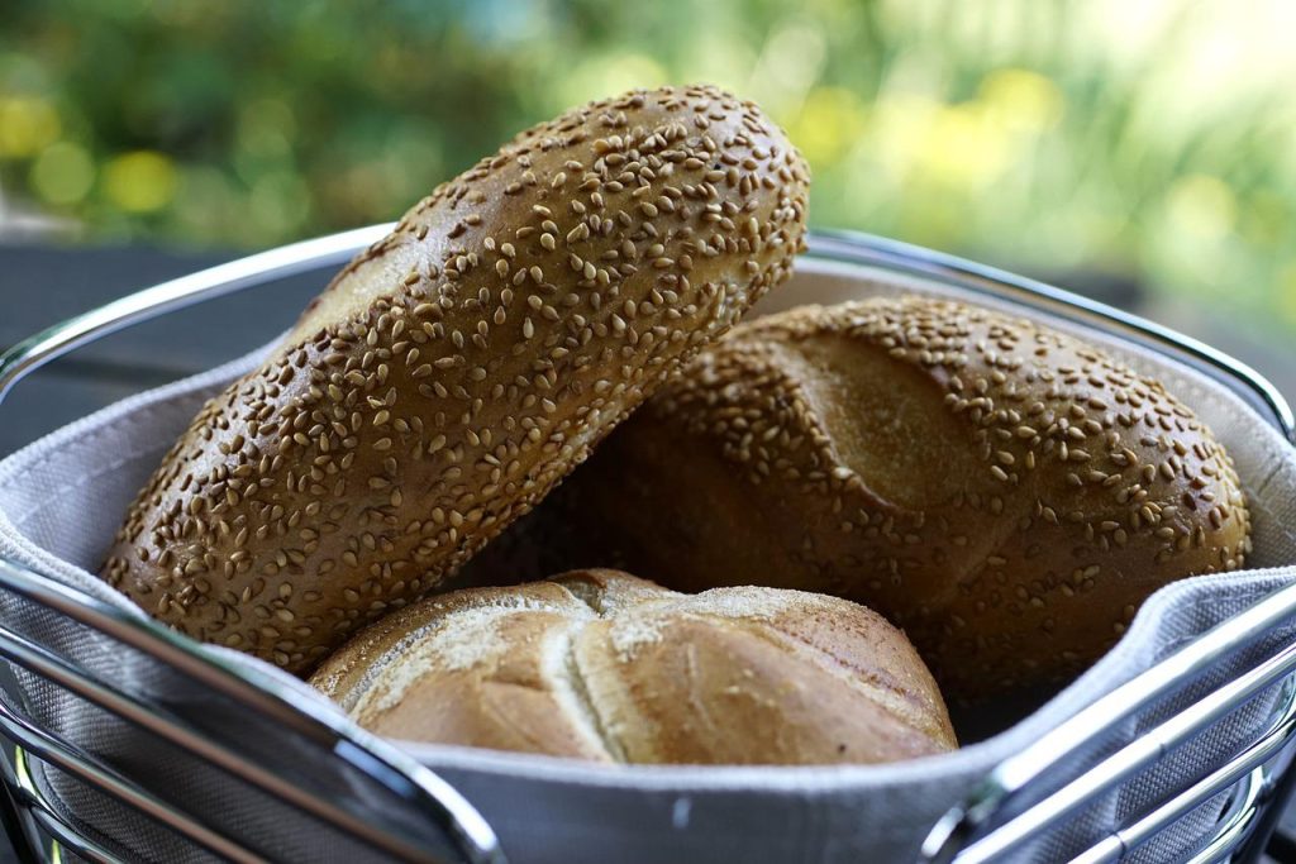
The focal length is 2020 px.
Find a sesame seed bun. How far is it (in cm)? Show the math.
Position in the image: (916, 483)
Opposite edges: (590, 463), (1243, 509)
Apparent span = √((1243 − 590)² + (509 − 463)²) = 655 px
Actual span ≈ 12.5 cm
Depth = focal length × actual span / apparent span = 2020 × 12.5 / 655 = 38.5 cm
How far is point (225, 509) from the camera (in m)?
0.36
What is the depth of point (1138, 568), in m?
0.37
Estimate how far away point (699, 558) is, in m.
0.40
